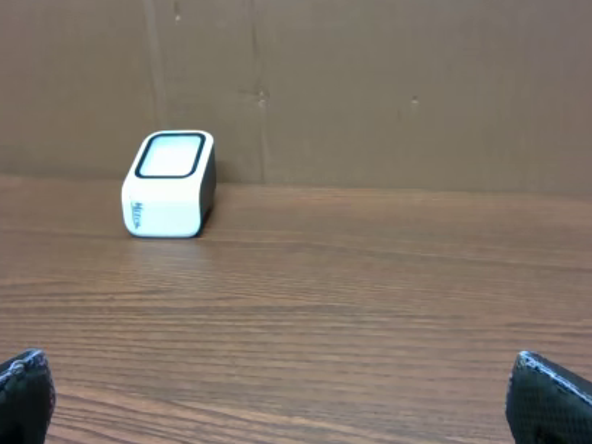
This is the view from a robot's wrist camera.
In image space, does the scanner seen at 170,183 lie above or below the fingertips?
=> Above
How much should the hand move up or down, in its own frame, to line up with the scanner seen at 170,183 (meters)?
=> Down 0.123 meters
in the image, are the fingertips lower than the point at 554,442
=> No
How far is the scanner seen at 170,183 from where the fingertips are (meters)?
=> Around 0.441 meters
